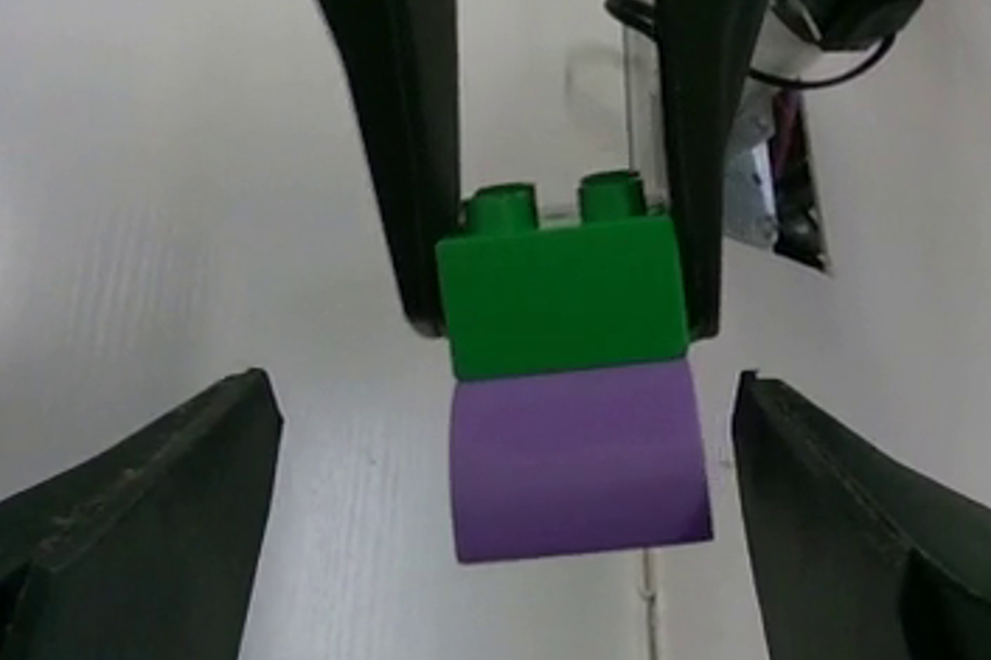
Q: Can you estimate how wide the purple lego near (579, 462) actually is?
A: about 31 mm
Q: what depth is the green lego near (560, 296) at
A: about 146 mm
